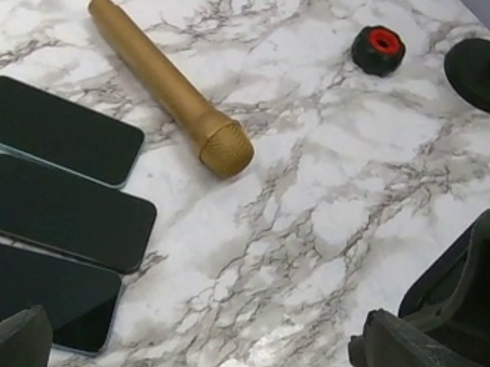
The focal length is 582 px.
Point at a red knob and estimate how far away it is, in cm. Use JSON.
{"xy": [378, 46], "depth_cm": 64.9}
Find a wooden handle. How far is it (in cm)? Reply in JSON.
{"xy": [169, 83], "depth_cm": 53.7}
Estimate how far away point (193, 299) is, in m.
0.479
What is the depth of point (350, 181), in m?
0.579
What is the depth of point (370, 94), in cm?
64.5
